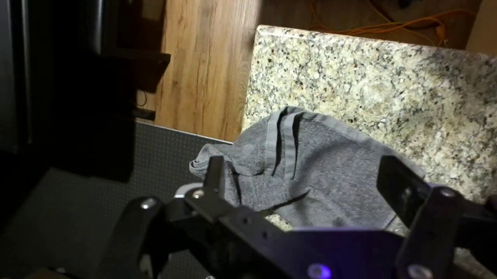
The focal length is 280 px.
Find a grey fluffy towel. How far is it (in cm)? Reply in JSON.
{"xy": [299, 155], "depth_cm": 52.2}
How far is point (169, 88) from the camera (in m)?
1.530
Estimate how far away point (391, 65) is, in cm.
46.8
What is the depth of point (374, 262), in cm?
8.3
